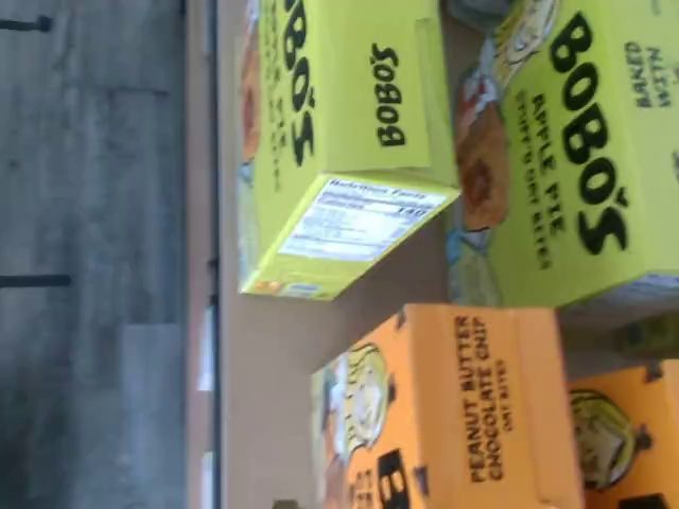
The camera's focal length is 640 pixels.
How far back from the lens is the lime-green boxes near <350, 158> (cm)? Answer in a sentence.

The distance from the camera to the lime-green boxes near <350, 158> is 19.5 centimeters.

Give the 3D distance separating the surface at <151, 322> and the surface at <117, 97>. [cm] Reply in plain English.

Straight-line distance, the surface at <151, 322> to the surface at <117, 97>: 40.8 centimeters.

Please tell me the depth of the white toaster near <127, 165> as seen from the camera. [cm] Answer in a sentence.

I don't see a white toaster.

